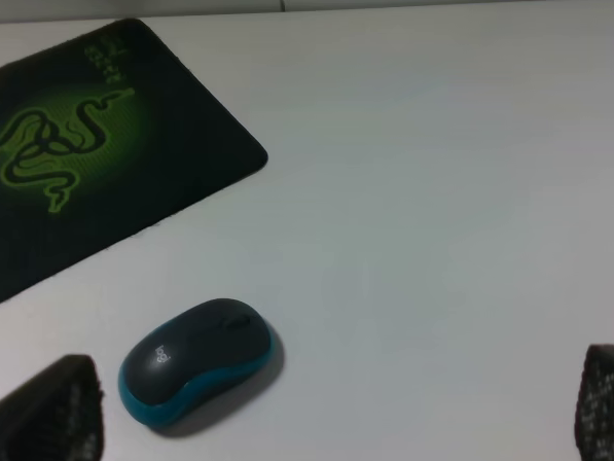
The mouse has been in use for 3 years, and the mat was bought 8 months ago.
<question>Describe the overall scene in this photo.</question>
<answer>Computer accessories rest on a plain white surface, with a dark mat bearing a green snake design at the upper left. Blurry dark gripper tips show at the lower left and right edges, and much of the surface is empty.</answer>
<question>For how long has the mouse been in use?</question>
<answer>3 years</answer>
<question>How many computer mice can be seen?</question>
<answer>There is one computer mouse.</answer>
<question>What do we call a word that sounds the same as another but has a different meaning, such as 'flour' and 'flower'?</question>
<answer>A homophone</answer>
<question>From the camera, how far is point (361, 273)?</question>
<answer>I'd say 442 millimetres.</answer>
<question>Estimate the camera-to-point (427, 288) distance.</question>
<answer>It's about 430 millimetres away.</answer>
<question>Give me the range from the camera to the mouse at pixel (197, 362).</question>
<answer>It's roughly 369 millimetres from the lens.</answer>
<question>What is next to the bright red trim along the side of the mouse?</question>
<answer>The trim is teal blue, not red.</answer>
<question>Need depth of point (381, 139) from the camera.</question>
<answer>Point (381, 139) sits about 527 millimetres away.</answer>
